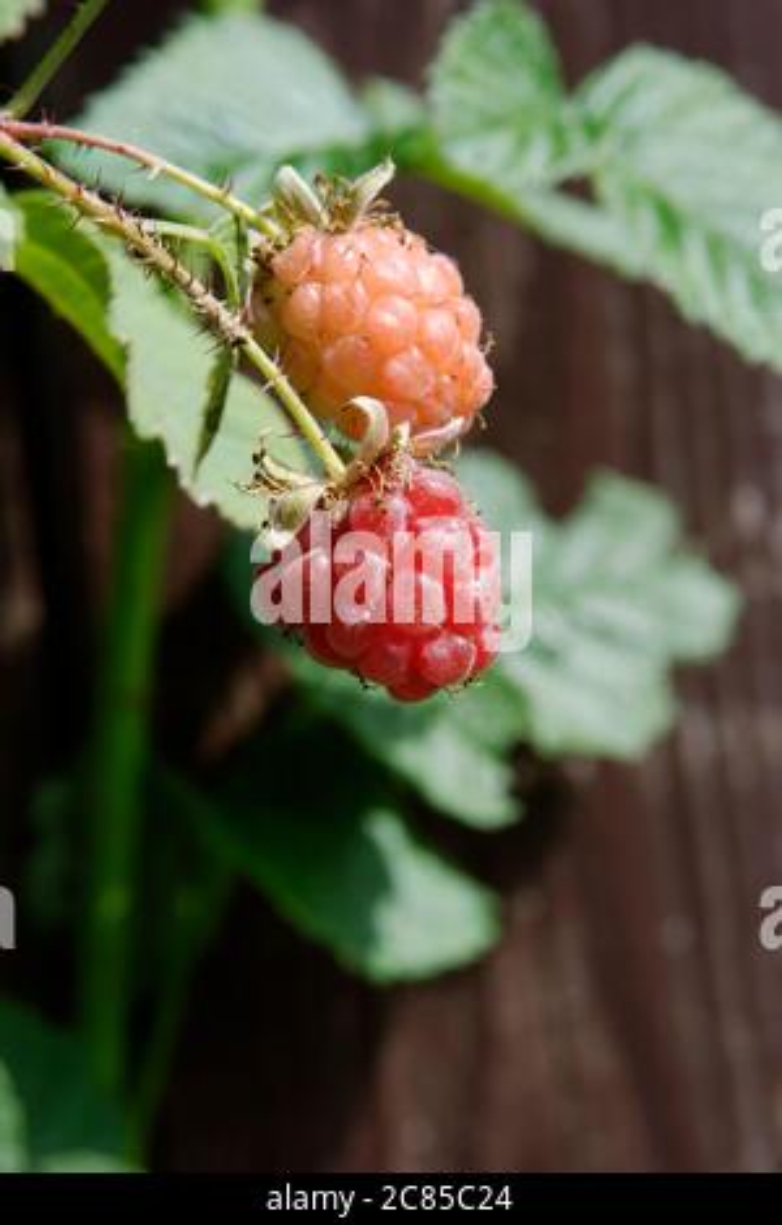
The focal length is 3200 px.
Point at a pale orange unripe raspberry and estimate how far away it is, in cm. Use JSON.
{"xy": [374, 327], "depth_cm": 23.9}
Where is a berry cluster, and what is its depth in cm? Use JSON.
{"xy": [384, 499], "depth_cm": 23.5}
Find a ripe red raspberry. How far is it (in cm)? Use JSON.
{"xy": [392, 585], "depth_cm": 23.4}
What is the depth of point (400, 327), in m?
0.239
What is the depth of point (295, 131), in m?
0.352
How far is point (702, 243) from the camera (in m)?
0.330
